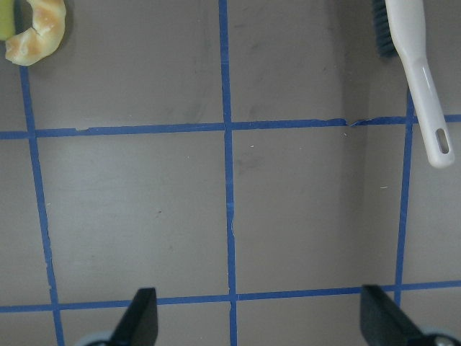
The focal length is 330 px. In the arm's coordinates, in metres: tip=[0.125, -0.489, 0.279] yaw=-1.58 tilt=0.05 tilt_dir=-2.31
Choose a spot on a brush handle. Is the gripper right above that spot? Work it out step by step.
Brush handle: pixel (436, 137)
Where the gripper would land: (233, 189)
Error right in the picture ≈ 0.215 m
Error up in the picture ≈ 0.069 m
Picture right, in the arm's axes = (cos(yaw), sin(yaw)) = (cos(-1.58), sin(-1.58)) = (-0.009, -1.000)
Picture up, in the arm's axes = (-sin(yaw), cos(yaw)) = (1.000, -0.009)
Move = error right * picture right + error up * picture up = 0.215 * (-0.009, -1.000) + 0.069 * (1.000, -0.009) = (0.067, -0.216) m
New position = tip + move = (0.125, -0.489) + (0.067, -0.216) = (0.192, -0.705) m
Length of the move = sqrt(0.067^2 + (-0.216)^2) = 0.226 m
Lined up (within 0.02 m)? 0.226 >= 0.02, so no
